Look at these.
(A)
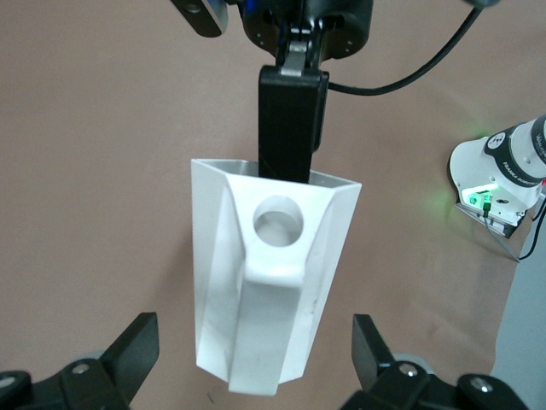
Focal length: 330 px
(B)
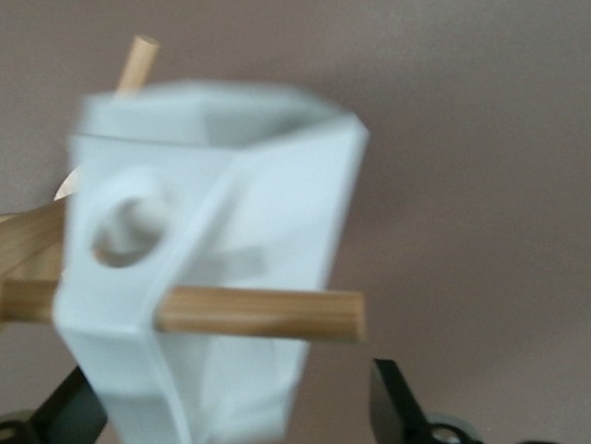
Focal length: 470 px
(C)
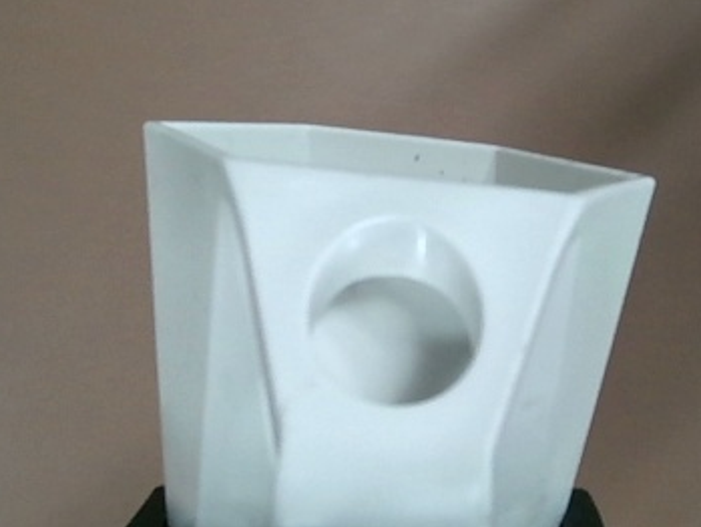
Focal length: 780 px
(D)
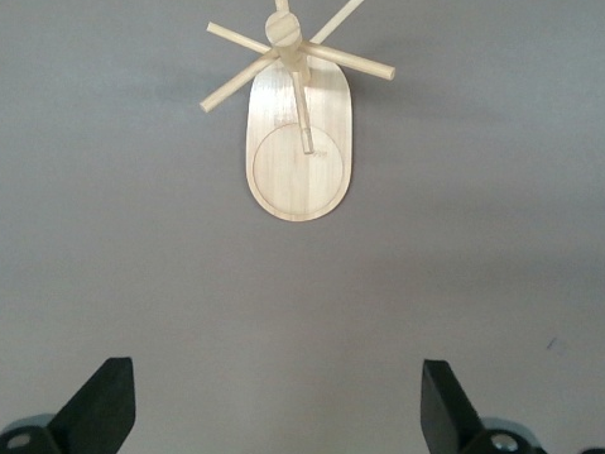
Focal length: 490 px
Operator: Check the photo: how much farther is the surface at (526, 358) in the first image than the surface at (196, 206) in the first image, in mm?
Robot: 500
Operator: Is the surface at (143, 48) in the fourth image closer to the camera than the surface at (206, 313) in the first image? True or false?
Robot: false
